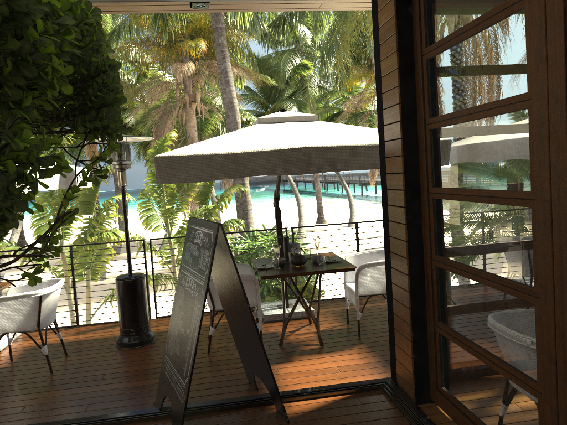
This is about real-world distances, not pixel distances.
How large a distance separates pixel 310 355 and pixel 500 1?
3285 millimetres

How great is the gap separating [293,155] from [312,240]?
2312 cm

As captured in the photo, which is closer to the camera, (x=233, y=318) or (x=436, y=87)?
(x=436, y=87)

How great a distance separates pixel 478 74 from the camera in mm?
2609

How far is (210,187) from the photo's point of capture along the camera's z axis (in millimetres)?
10896

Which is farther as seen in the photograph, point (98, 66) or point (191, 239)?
point (191, 239)

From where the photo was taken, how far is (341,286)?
50.7 ft

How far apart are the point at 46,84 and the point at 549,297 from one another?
218 centimetres

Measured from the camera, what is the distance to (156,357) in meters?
4.71

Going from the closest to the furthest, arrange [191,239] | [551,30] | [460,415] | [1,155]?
[1,155], [551,30], [460,415], [191,239]

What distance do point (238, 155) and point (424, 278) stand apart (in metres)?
1.64

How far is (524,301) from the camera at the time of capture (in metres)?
2.36

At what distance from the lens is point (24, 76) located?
1.99 feet

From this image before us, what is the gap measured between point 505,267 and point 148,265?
2104 cm

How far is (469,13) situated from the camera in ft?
8.67

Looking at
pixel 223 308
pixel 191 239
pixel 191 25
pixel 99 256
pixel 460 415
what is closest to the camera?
pixel 460 415

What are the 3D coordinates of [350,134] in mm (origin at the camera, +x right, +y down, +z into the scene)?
(580, -600, 4271)

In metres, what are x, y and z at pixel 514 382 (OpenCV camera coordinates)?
(1.16, 0.90, 2.47)

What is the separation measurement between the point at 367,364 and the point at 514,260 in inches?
84.0

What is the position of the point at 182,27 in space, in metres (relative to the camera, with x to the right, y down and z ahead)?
(-3.94, -6.86, 19.16)

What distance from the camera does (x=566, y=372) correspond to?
2070 millimetres

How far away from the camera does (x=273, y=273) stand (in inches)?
181

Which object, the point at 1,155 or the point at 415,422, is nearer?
the point at 1,155
